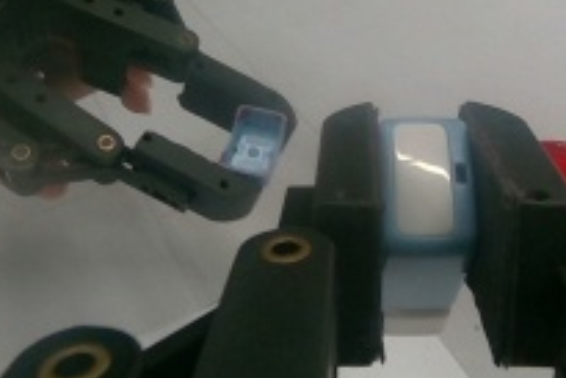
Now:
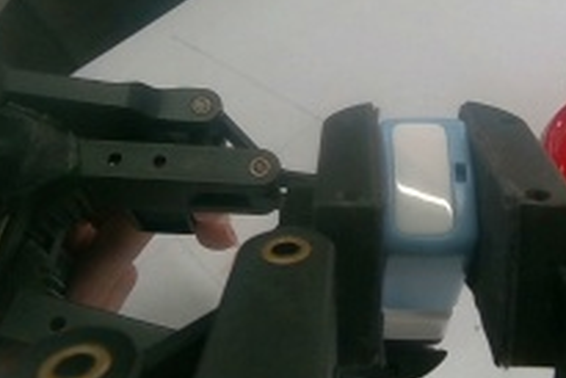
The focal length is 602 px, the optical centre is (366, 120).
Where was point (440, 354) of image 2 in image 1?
moved
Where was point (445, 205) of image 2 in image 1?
moved
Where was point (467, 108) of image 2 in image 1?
on the gripper
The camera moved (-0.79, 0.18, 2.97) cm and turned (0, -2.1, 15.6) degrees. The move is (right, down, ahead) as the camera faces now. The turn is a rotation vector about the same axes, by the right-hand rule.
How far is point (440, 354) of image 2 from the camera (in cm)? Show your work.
In image 1: it moved, so can't triangulate
Estimated depth ~ 11.9 cm
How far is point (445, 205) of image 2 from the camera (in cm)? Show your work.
In image 1: it moved, so can't triangulate
Estimated depth ~ 8.6 cm
